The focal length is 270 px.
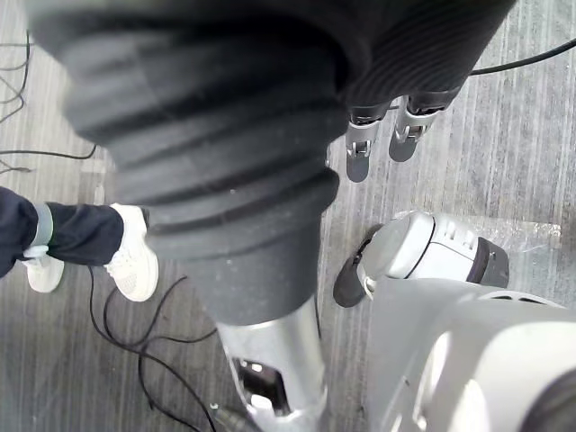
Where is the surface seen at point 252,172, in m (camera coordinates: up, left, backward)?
(0.011, 0.005, -0.053)

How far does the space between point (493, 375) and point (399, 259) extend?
151 mm

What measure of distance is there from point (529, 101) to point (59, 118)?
1.204m

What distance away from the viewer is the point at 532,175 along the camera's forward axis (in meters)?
0.508

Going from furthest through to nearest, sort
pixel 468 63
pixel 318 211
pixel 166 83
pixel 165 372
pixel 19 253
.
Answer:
pixel 165 372
pixel 19 253
pixel 468 63
pixel 318 211
pixel 166 83

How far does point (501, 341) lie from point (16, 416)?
1335 millimetres

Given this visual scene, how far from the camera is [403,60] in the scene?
8.4cm

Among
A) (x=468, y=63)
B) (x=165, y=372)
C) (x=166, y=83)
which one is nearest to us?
(x=166, y=83)

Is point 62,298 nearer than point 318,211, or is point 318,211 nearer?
point 318,211

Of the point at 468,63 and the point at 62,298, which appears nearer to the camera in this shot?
the point at 468,63

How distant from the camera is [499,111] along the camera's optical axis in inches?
20.55

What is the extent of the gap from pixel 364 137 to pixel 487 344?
0.403ft

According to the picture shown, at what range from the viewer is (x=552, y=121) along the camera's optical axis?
1.638 feet

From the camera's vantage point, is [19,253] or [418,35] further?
[19,253]

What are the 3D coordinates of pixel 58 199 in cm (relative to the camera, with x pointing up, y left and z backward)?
(8.6, 67.9, -83.6)

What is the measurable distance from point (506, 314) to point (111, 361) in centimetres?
91.5

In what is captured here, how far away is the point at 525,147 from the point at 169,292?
2.744 feet

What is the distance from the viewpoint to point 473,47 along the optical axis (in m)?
0.085

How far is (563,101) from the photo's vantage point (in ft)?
1.622

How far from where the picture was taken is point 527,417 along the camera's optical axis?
8.2cm

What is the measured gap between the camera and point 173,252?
0.061 meters

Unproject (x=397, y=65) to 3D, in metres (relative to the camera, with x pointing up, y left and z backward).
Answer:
(0.051, -0.037, -0.086)

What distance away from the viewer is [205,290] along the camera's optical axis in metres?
0.065
